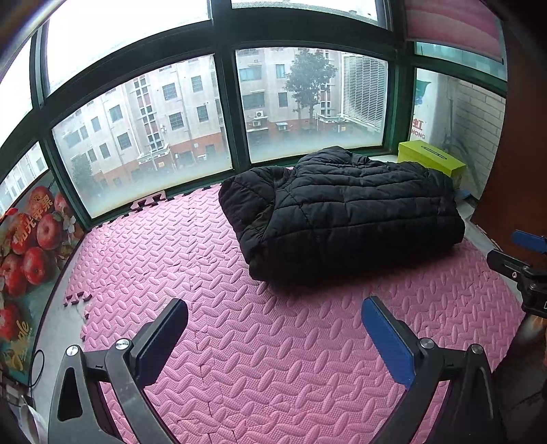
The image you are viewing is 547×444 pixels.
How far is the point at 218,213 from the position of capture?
1.914 ft

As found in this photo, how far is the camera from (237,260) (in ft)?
1.48

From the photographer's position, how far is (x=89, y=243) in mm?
556

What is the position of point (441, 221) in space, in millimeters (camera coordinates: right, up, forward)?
(373, 35, 359)

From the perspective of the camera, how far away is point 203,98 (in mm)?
552

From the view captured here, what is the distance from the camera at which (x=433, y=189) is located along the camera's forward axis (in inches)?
15.77

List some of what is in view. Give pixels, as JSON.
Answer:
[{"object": "green-framed bay window", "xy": [225, 113]}]

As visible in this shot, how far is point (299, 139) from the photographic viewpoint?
76.1 cm

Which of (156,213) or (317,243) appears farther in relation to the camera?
(156,213)

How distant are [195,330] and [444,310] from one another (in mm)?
477

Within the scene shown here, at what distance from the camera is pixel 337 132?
78.3 centimetres

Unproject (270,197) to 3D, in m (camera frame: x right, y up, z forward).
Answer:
(-0.002, 0.070, 0.381)

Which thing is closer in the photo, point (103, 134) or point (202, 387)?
point (202, 387)

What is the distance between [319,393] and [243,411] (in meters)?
0.11

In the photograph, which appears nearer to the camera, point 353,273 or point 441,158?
point 353,273

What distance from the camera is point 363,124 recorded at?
782 millimetres

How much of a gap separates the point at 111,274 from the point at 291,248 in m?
0.48

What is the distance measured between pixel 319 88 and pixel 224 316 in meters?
0.79
